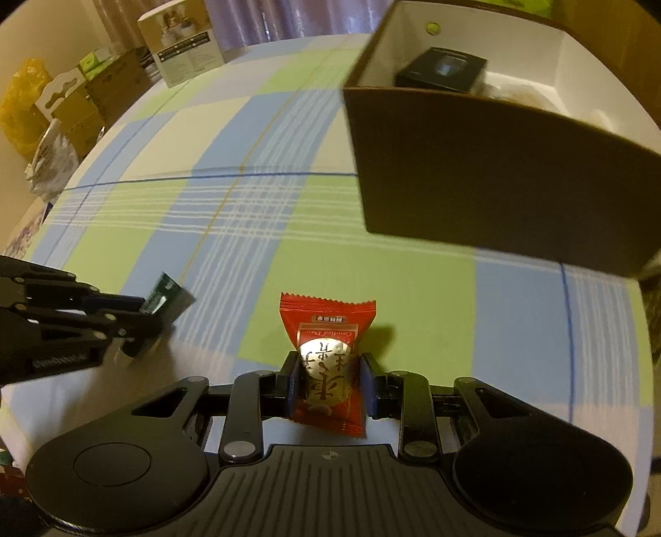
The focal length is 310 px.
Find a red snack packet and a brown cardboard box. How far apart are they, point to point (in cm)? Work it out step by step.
Red snack packet: pixel (324, 331), depth ≈ 14.1 cm
Brown cardboard box: pixel (120, 84), depth ≈ 86.0 cm
Offset across the image ≈ 122.2 cm
Depth offset = 86.0 - 14.1 = 71.9 cm
Distance = √(offset across the image² + depth offset²) = √(122.2² + 71.9²) = 141.8 cm
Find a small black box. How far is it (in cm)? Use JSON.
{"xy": [446, 70], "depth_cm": 26.1}
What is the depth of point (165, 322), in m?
0.221
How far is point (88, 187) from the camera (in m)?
0.367
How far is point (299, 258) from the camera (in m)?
0.229
